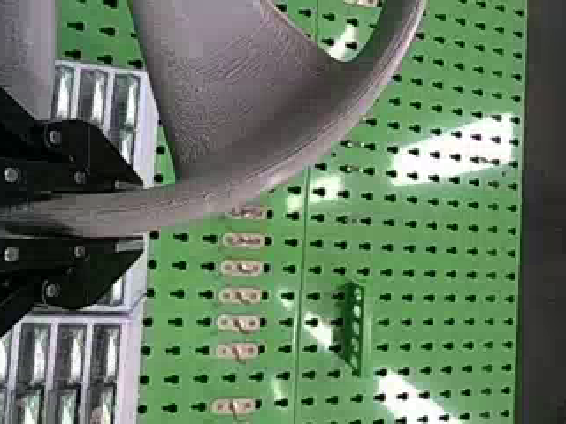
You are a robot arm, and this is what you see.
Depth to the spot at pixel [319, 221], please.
The spot at pixel [319, 221] sits about 0.725m away.
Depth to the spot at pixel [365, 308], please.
The spot at pixel [365, 308] sits about 0.666m away.
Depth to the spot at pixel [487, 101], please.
The spot at pixel [487, 101] sits about 0.806m away.
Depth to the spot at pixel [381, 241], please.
The spot at pixel [381, 241] sits about 0.745m away.
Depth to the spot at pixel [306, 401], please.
The spot at pixel [306, 401] sits about 0.713m away.
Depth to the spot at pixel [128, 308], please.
The spot at pixel [128, 308] sits about 0.512m away.
